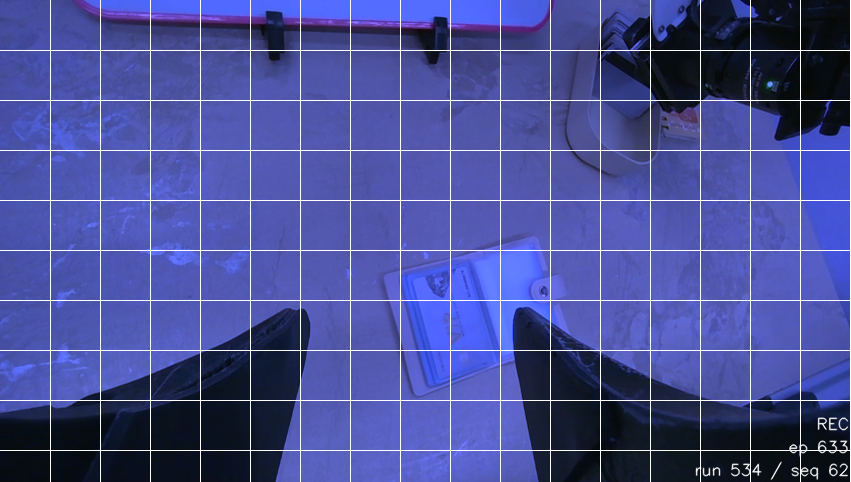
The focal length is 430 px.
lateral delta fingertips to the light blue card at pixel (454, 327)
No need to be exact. right 3 centimeters
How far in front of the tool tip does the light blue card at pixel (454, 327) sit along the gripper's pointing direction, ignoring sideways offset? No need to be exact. 12 centimeters
